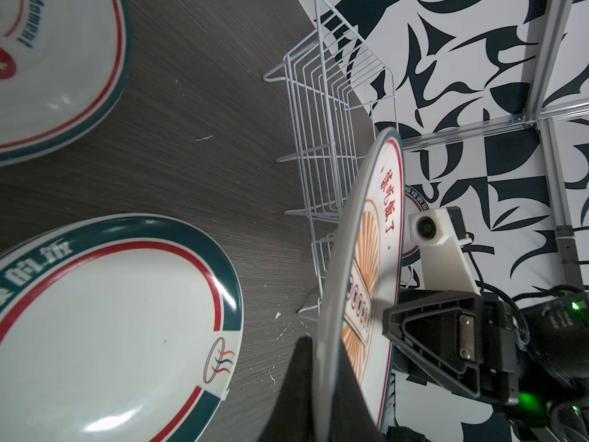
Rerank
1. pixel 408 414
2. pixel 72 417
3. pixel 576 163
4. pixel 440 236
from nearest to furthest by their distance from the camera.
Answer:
1. pixel 72 417
2. pixel 440 236
3. pixel 576 163
4. pixel 408 414

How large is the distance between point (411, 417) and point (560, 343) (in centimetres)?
73.3

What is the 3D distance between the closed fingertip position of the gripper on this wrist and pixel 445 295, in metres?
0.139

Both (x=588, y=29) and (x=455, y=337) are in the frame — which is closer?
(x=455, y=337)

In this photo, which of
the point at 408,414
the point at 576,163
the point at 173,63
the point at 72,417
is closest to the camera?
the point at 72,417

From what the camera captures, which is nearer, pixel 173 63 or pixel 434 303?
pixel 434 303

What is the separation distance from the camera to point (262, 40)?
366mm

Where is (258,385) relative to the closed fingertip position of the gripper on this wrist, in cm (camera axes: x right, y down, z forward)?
(-5.2, 14.8, 23.0)

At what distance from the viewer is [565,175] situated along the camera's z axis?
0.593m

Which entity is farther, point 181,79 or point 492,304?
point 181,79

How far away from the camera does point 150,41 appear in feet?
0.788

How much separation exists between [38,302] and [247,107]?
0.901 ft

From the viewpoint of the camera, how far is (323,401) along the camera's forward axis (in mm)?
65

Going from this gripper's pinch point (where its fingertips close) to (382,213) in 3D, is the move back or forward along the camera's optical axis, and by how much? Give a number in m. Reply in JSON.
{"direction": "forward", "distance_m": 0.073}

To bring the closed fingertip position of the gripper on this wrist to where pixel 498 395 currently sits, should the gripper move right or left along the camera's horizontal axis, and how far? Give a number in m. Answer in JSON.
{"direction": "right", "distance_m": 0.130}

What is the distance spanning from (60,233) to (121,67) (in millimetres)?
110

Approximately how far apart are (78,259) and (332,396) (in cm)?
17.1

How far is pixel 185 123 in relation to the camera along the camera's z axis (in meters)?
0.265

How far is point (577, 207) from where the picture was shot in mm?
568

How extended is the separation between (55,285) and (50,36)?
13.9 centimetres

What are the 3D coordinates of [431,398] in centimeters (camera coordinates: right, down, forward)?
(40.6, 48.9, 71.2)

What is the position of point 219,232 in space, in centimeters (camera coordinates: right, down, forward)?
(-8.3, 1.1, 29.2)

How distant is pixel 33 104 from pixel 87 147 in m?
0.054

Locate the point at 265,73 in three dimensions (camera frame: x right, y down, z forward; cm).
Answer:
(-4.1, -20.7, 36.7)

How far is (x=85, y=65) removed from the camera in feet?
0.548

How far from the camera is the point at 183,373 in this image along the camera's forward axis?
0.706ft

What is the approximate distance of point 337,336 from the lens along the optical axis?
2.72 inches
